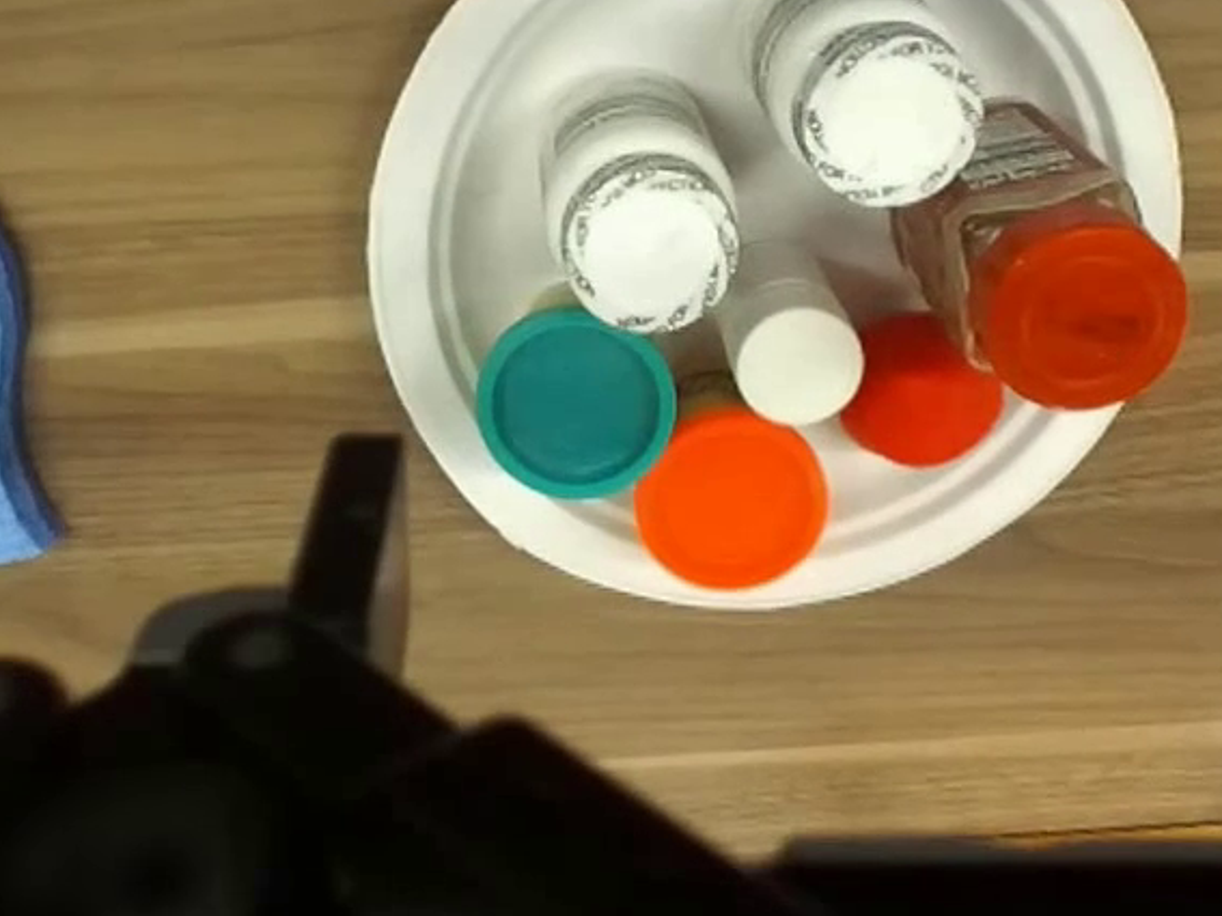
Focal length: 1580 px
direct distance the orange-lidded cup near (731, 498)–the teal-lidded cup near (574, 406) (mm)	49
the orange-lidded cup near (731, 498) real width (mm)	48
